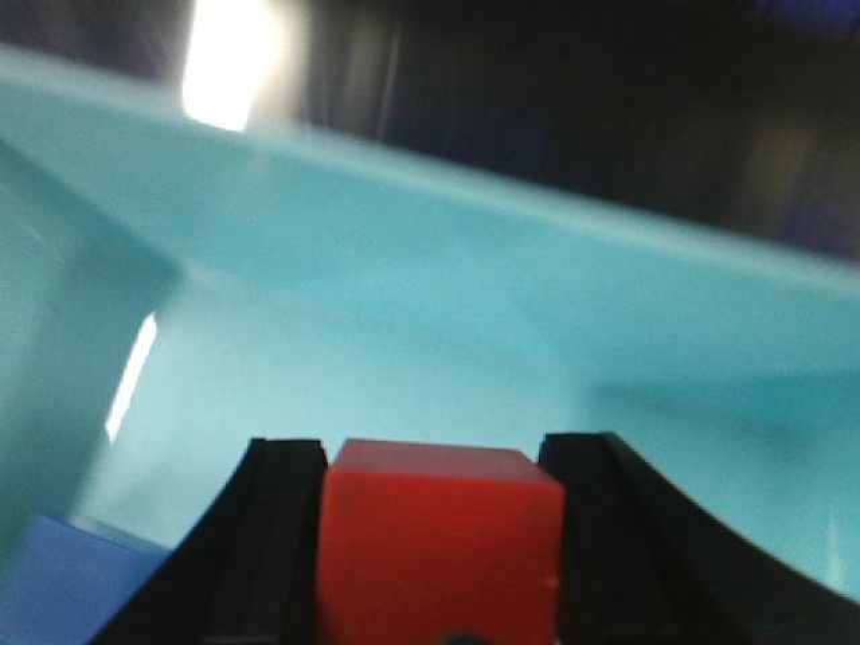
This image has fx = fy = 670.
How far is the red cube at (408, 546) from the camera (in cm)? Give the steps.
Physical size ≈ 3.1 cm
Opposite edges: (320, 541), (557, 555)
Size in the image = √((557 - 320)² + (555 - 541)²) = 237 px
Distance = focal length · physical size / size in the image = 670 · 3.1 / 237 = 8.8 cm
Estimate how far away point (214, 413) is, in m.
0.229
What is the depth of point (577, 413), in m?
0.234
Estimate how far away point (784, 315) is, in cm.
17.3
